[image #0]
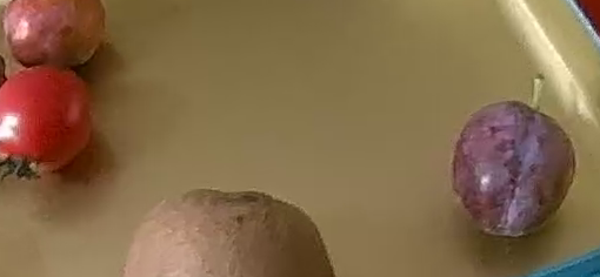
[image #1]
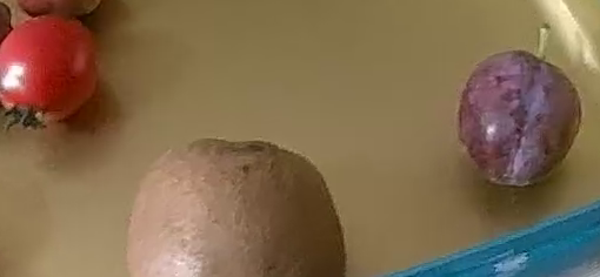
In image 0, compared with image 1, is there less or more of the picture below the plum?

less

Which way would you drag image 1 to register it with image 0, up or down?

down

